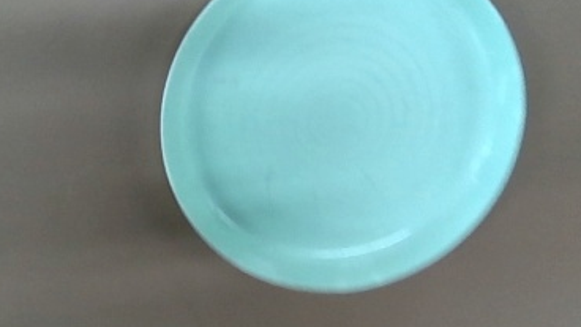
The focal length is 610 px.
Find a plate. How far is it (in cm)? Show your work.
Location: (344, 101)
Edges: (161, 115), (523, 115)
Apparent size = 523 - 161 = 362 px
Actual size ~ 18.6 cm
Distance = focal length * actual size / apparent size = 610 * 18.6 / 362 = 31.3 cm
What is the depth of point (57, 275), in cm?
34.9
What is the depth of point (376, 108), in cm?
32.2
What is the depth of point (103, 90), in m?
0.31
